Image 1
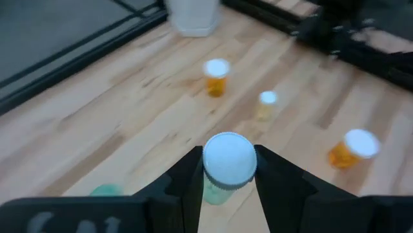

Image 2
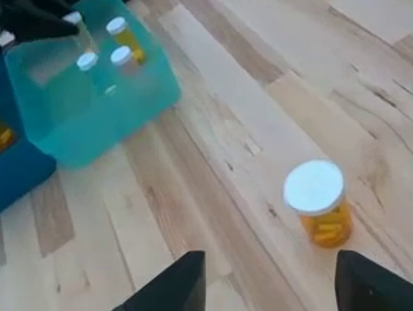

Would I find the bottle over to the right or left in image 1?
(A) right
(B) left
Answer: A
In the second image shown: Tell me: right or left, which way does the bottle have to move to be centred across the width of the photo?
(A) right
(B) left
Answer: B
